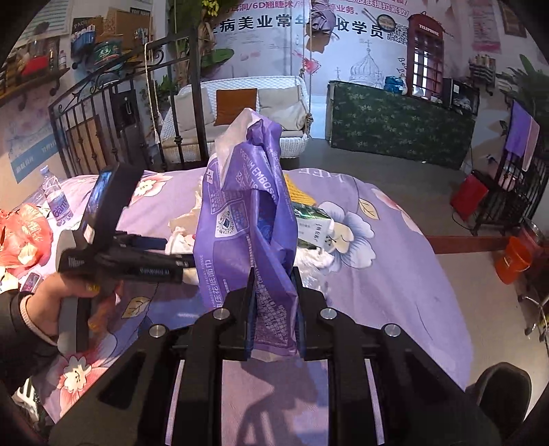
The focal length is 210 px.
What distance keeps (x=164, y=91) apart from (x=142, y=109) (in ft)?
1.358

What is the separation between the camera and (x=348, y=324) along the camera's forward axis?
69mm

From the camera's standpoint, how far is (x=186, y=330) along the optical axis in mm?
70

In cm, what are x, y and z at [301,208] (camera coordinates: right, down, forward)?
(3.6, -2.2, 29.7)

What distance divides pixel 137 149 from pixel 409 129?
104.01 inches

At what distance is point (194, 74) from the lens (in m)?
0.646

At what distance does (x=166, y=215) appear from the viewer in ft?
1.210

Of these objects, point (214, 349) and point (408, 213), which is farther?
point (408, 213)

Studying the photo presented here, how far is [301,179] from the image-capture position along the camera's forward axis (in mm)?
430

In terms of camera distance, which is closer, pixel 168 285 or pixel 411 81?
pixel 168 285

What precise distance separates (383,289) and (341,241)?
0.098 metres

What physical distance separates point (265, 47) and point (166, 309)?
273.9 centimetres

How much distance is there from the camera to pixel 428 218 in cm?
115.8

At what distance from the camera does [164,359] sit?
2.10 inches

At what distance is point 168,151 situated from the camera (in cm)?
136.6

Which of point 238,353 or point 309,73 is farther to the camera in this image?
point 309,73

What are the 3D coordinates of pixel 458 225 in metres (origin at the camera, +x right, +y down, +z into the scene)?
(1.294, 0.012, 1.091)
